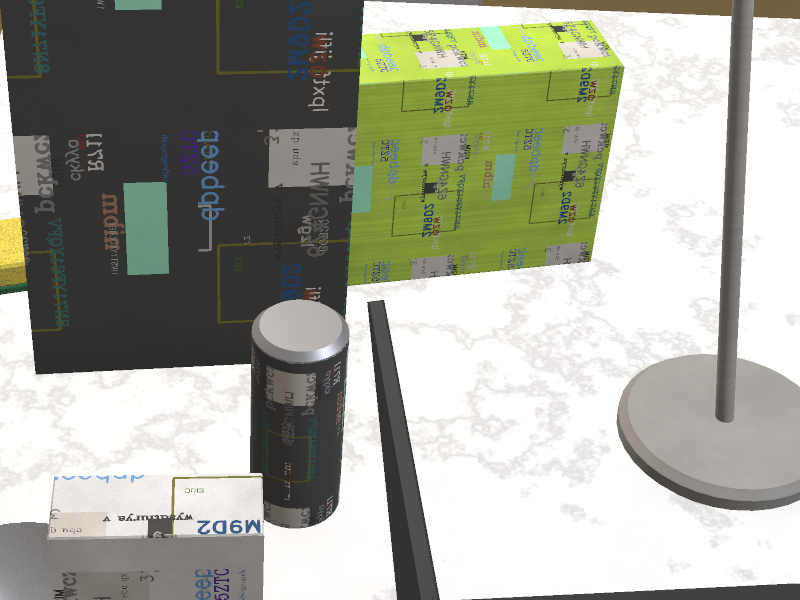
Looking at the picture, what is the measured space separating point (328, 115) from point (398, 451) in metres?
0.32

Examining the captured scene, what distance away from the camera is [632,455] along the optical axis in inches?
38.66

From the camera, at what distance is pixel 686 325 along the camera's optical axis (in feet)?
3.62

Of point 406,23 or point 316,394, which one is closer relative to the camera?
point 316,394

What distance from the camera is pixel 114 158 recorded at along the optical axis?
0.93 metres

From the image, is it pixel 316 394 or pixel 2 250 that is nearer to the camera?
pixel 316 394

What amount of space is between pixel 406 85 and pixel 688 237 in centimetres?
28.4

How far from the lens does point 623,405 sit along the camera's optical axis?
3.304 ft

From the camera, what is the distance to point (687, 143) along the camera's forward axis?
1.29 meters

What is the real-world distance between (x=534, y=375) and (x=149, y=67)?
331 millimetres

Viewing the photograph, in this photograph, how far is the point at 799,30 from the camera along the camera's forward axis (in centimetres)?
146.4

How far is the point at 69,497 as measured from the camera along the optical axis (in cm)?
67.4

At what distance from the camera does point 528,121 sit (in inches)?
41.84

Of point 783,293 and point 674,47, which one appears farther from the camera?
point 674,47

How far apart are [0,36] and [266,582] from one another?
66.2cm

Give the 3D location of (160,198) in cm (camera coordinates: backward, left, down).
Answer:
(-94.8, 14.3, -6.1)

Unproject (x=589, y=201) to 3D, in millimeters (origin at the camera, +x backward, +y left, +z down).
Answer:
(-1118, -133, -69)
